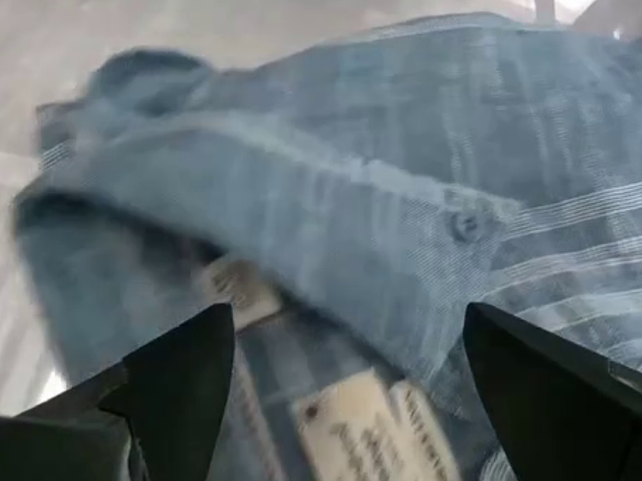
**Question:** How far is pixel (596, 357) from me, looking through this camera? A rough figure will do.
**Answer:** I'd estimate 8 centimeters.

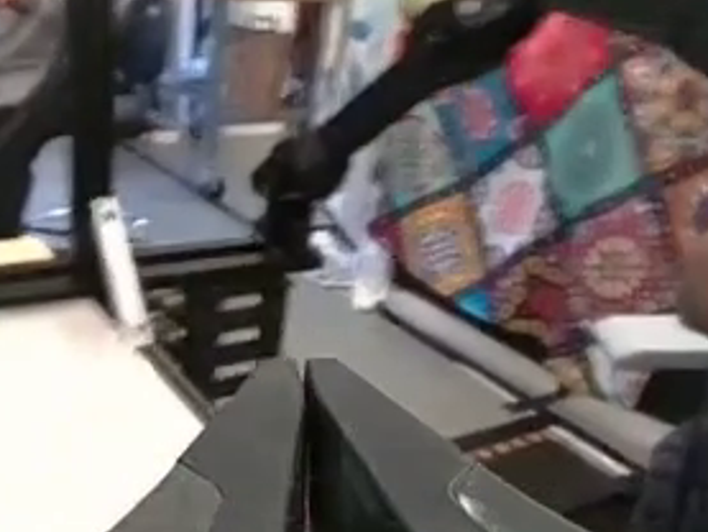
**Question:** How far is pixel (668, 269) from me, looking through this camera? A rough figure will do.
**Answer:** I'd estimate 228 centimeters.

